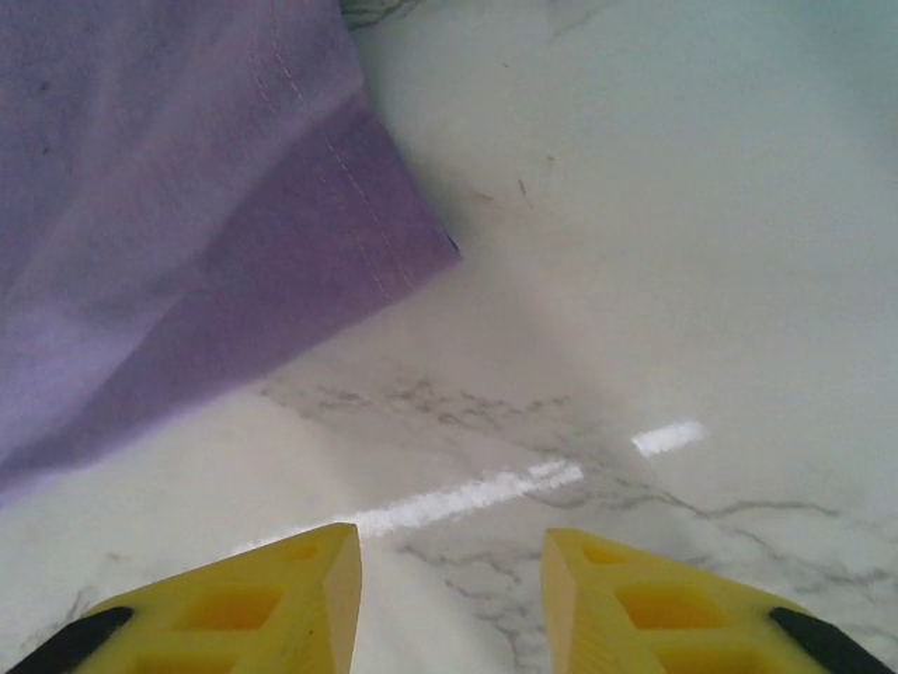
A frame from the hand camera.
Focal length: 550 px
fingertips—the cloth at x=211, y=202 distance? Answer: about 4.5 inches
